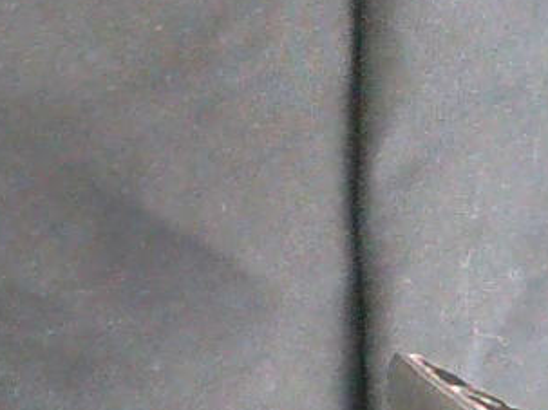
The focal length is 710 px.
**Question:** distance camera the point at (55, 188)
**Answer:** 14.5 centimetres.

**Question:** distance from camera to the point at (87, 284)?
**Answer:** 15.0 centimetres.

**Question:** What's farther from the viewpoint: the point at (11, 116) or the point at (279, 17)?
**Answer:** The point at (279, 17).

